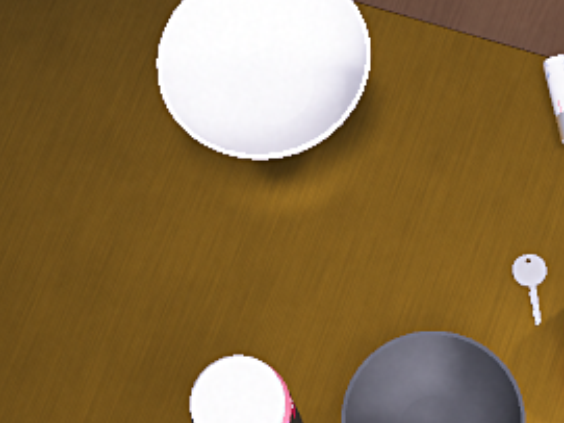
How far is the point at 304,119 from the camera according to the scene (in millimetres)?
1367

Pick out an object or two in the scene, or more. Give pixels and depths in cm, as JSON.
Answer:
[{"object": "bowl", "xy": [429, 411], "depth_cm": 127.4}]

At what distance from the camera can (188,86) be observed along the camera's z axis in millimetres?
1368

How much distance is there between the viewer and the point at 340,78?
1.365 m

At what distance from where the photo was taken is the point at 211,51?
4.553ft

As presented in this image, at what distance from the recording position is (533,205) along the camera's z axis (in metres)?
1.325
